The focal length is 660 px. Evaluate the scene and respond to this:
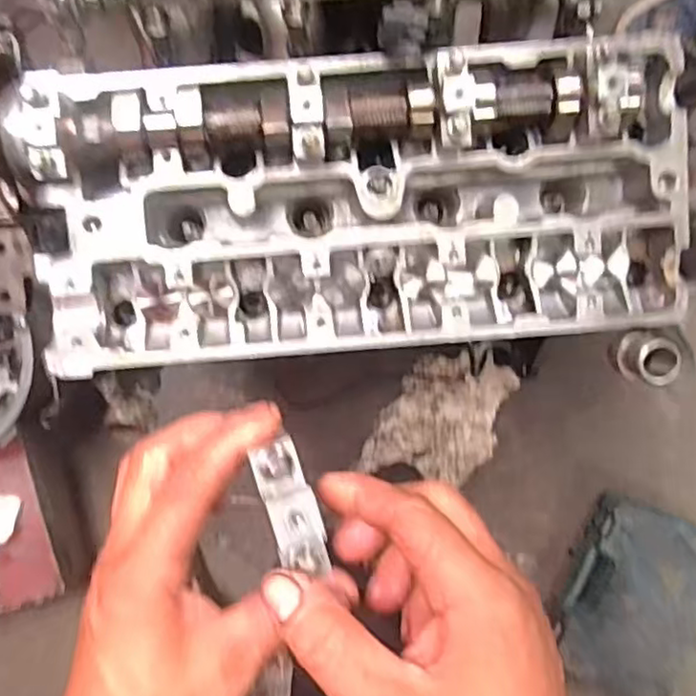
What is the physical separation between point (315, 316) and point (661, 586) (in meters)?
0.826

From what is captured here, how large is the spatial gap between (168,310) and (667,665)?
3.244 feet

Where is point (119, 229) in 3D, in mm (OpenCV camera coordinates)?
(-154, -80, 434)

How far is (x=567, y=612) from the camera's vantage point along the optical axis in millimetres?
1028

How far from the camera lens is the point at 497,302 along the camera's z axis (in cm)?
47.2

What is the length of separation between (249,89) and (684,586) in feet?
3.173

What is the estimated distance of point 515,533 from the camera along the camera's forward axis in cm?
104.9

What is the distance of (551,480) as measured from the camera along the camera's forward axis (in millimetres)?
1059

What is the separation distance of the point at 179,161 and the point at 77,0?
0.379ft

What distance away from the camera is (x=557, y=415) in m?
1.048

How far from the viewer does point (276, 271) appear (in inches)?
18.08

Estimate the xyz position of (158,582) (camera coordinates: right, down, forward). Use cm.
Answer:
(-7.2, 8.8, 25.1)

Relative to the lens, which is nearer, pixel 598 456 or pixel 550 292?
pixel 550 292

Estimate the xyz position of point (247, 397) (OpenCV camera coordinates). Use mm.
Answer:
(-152, 73, 988)

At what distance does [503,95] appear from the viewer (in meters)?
0.415

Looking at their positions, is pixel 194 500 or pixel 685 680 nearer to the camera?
pixel 194 500

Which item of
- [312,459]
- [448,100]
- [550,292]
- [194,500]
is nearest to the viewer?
[194,500]

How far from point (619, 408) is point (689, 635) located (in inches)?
13.65

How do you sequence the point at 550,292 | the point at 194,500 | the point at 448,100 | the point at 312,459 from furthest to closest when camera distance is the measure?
the point at 312,459 → the point at 550,292 → the point at 448,100 → the point at 194,500

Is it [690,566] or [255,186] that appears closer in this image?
[255,186]

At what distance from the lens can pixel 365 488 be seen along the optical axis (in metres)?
0.269

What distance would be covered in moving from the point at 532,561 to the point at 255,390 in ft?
1.630

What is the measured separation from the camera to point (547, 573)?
1059 mm
